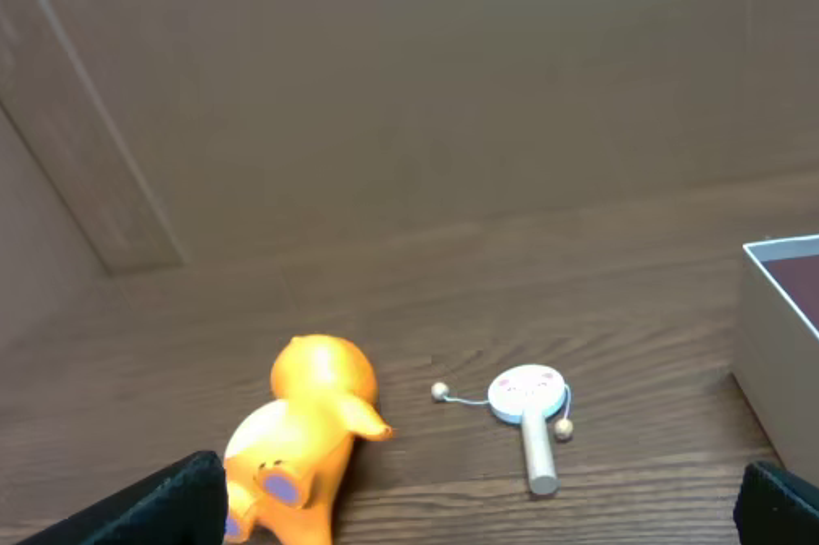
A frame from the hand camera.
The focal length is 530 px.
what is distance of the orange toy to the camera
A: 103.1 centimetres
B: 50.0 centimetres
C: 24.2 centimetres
C
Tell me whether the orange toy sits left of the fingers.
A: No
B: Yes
B
